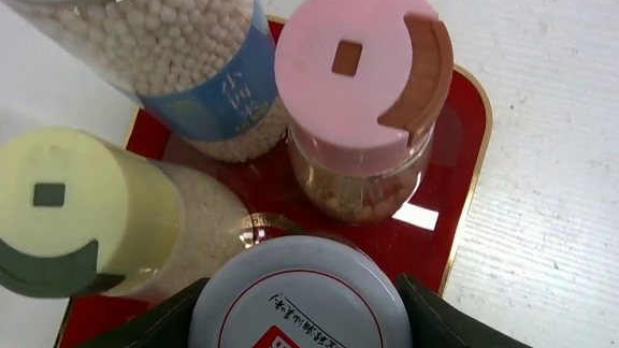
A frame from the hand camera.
how far left or right do the fingers have to go to be in line with the red tray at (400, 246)
(Unit: cm) Round it.
=> Right by 5 centimeters.
How far does the camera sit from the red tray? (Unit: cm) Round it.
=> Around 21 centimeters.
